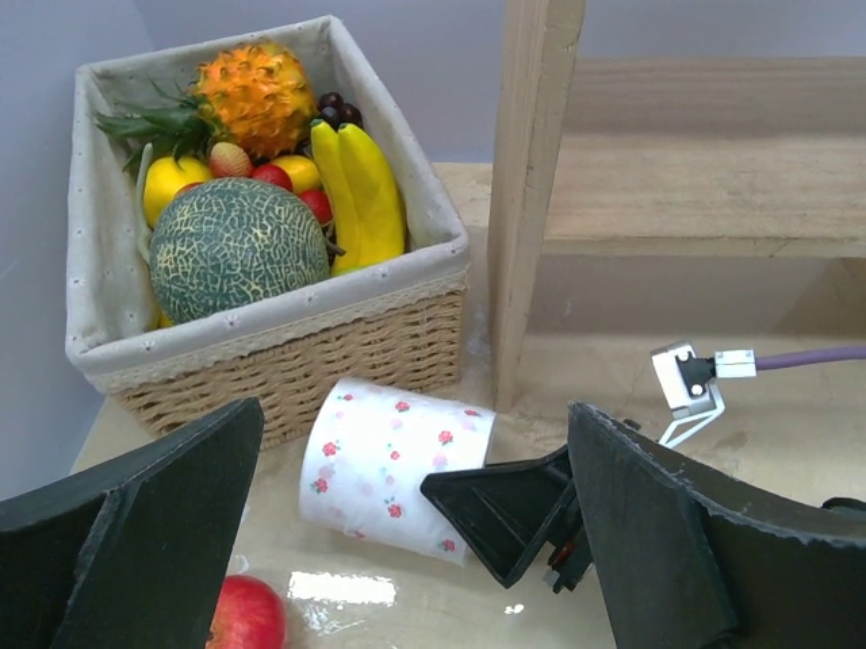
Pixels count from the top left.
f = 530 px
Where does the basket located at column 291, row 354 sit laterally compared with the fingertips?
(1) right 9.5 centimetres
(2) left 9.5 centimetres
2
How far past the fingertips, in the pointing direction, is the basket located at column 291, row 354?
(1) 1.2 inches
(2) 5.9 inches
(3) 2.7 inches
2
